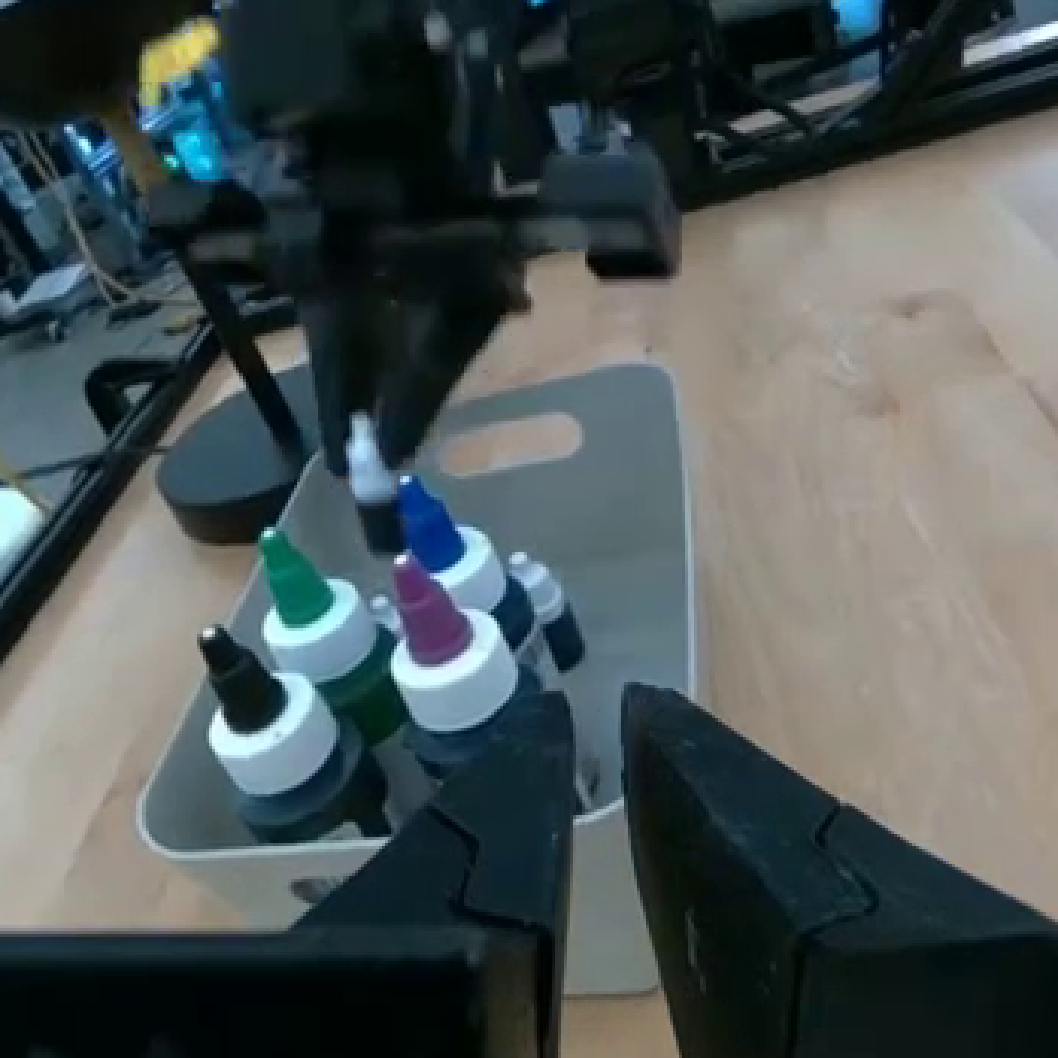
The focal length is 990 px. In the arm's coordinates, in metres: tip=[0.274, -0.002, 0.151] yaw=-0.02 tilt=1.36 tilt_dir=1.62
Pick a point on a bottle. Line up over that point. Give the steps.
Bottle: at (301, 771)
Going straight down, the gripper lands: below the picture
Error right in the picture ~ -0.082 m
Error up in the picture ~ 0.082 m
Picture right, in the arm's axes = (cos(yaw), sin(yaw)) = (cos(-0.02), sin(-0.02)) = (1.000, -0.020)
Picture up, in the arm's axes = (-sin(yaw), cos(yaw)) = (0.020, 1.000)
Move = error right * picture right + error up * picture up = -0.082 * (1.000, -0.020) + 0.082 * (0.020, 1.000) = (-0.080, 0.084) m
Goal = tip + move = (0.274, -0.002) + (-0.080, 0.084) = (0.194, 0.082) m
Distance to move = sqrt((-0.080)**2 + 0.084**2) = 0.116 m
Lined up already (within 0.02 m)? 0.116 >= 0.02, so no
